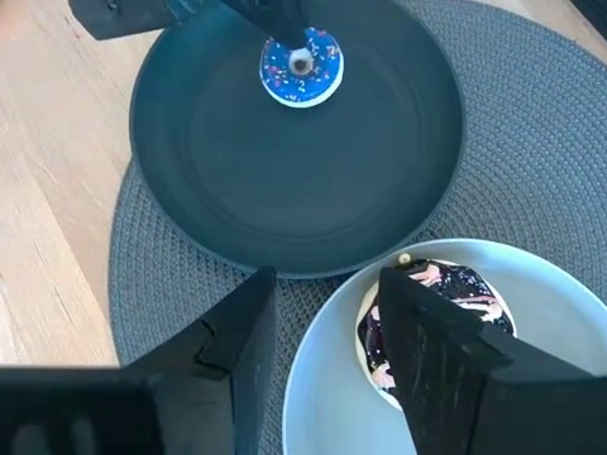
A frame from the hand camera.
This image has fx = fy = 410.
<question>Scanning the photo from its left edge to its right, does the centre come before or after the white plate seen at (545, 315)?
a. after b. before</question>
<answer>b. before</answer>
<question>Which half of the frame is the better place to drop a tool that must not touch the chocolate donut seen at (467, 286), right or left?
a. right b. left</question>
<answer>b. left</answer>
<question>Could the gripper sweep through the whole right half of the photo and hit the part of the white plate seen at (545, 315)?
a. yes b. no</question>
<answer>a. yes</answer>
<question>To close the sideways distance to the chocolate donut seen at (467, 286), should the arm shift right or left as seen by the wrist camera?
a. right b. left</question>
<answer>a. right</answer>
